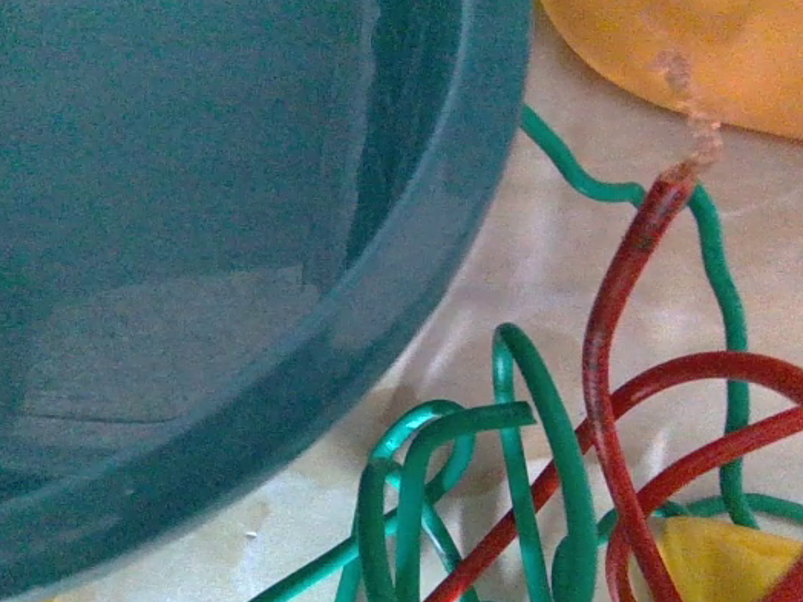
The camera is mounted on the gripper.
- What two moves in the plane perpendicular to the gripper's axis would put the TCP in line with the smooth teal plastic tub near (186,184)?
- left by 3.3cm and up by 4.6cm
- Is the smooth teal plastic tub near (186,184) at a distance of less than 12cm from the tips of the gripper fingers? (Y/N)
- Y
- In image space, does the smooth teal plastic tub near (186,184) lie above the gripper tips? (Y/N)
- Y
